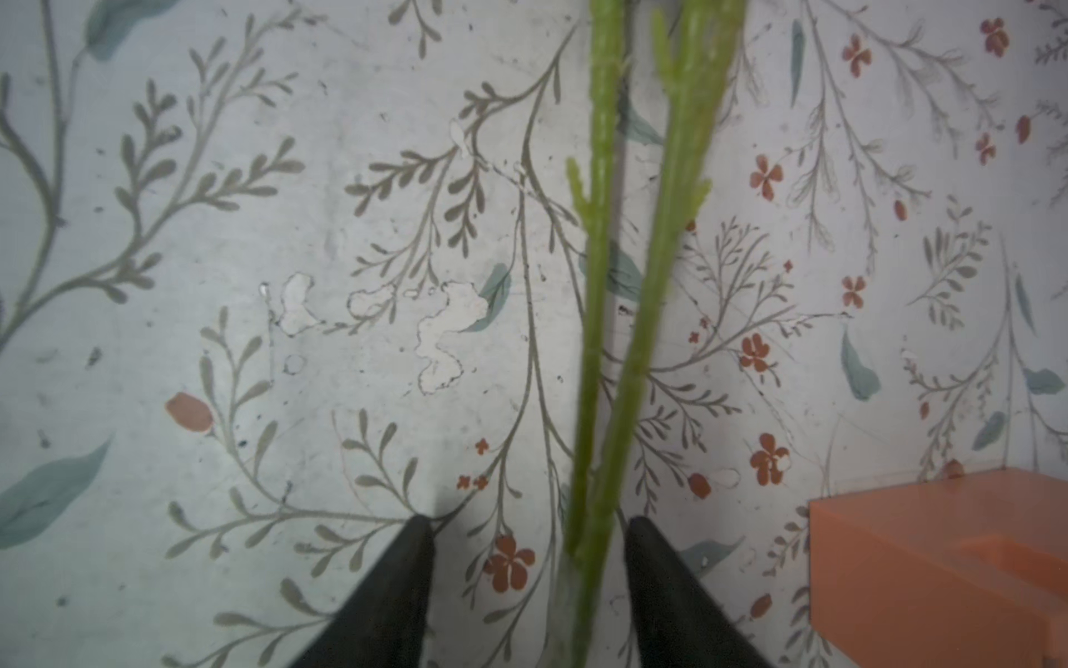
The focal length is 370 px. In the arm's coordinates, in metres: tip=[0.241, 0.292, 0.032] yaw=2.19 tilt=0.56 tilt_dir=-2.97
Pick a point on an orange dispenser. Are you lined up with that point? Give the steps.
Orange dispenser: pixel (940, 562)
Spot straight below the gripper: (517, 510)
Offset right in the image ≈ 0.110 m
Offset up in the image ≈ -0.008 m
Image right, in the arm's axes = (cos(yaw), sin(yaw)) = (cos(2.19), sin(2.19)) = (-0.580, 0.814)
Image up, in the arm's axes = (-sin(yaw), cos(yaw)) = (-0.814, -0.580)
Move = offset right × image right + offset up × image up = 0.110 × (-0.580, 0.814) + (-0.008) × (-0.814, -0.580) = (-0.057, 0.094) m
Target = tip + move = (0.241, 0.292) + (-0.057, 0.094) = (0.184, 0.386) m
Length of the move = √((-0.057)² + 0.094²) = 0.110 m
Lined up (within 0.02 m)? 0.110 ≥ 0.02, so no
